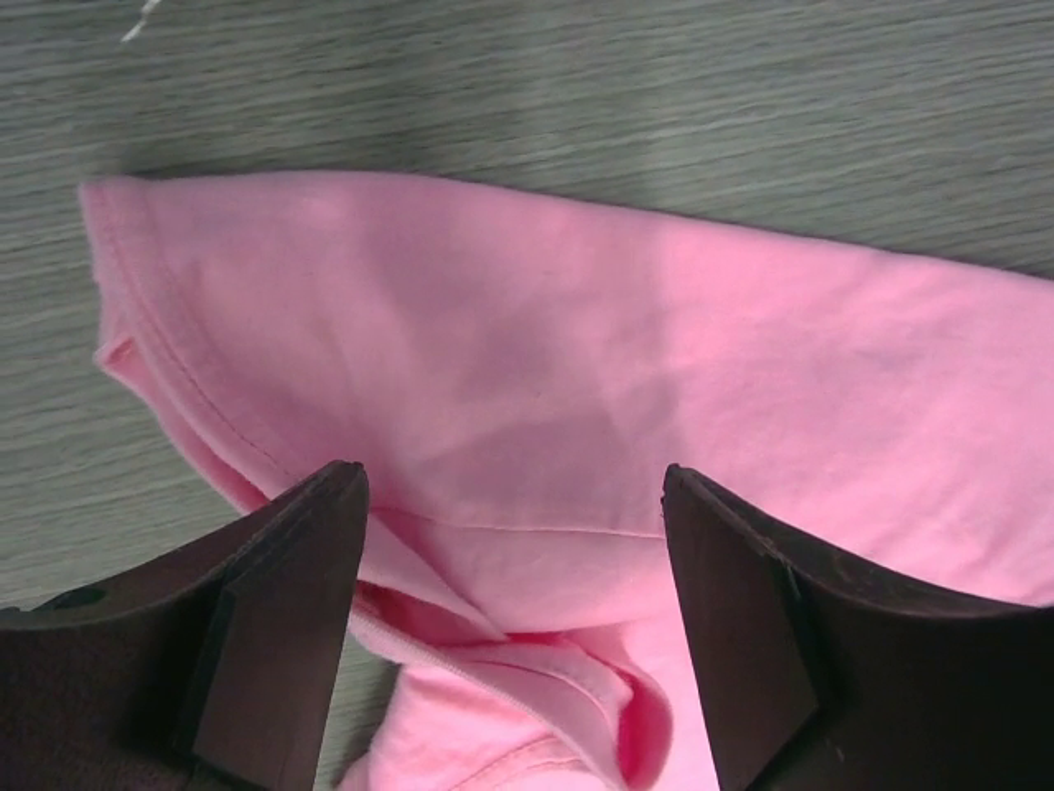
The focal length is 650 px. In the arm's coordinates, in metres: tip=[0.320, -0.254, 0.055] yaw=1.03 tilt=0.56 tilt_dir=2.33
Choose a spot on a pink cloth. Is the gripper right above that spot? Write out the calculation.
Pink cloth: at (514, 353)
Spot straight below the gripper: (496, 429)
Offset right in the picture ~ 0.006 m
Offset up in the picture ~ 0.021 m
Picture right, in the arm's axes = (cos(yaw), sin(yaw)) = (cos(1.03), sin(1.03)) = (0.515, 0.857)
Picture up, in the arm's axes = (-sin(yaw), cos(yaw)) = (-0.857, 0.515)
Move = offset right * picture right + offset up * picture up = 0.006 * (0.515, 0.857) + 0.021 * (-0.857, 0.515) = (-0.015, 0.016) m
New position = tip + move = (0.320, -0.254) + (-0.015, 0.016) = (0.305, -0.238) m
Distance to move = sqrt((-0.015)**2 + 0.016**2) = 0.022 m
Lined up (within 0.02 m)? 0.022 >= 0.02, so no
